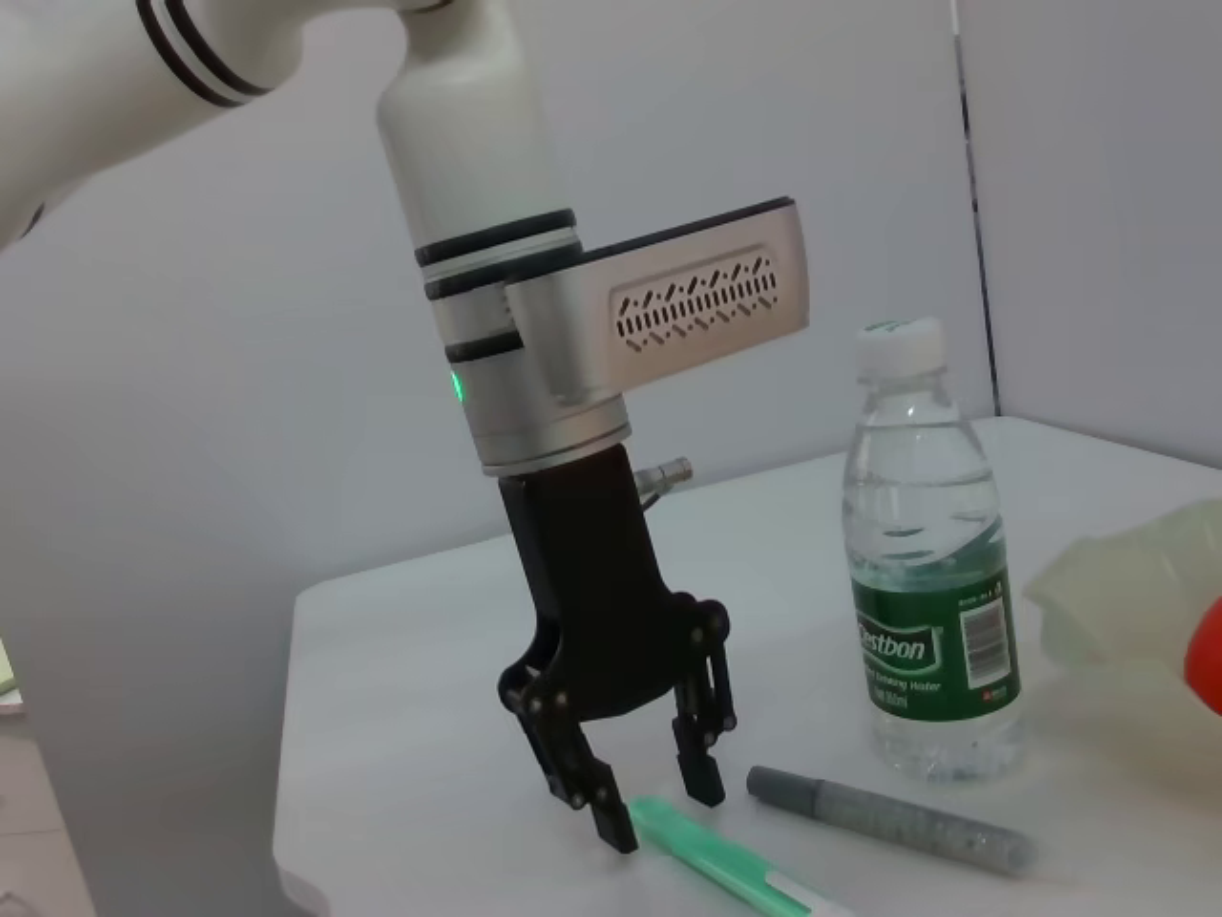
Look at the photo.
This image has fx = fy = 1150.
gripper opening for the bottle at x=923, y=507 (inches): 2.3
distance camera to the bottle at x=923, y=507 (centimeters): 43.6
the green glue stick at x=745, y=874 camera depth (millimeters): 403
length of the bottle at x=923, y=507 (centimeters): 18.1
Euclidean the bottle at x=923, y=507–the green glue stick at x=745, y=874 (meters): 0.148
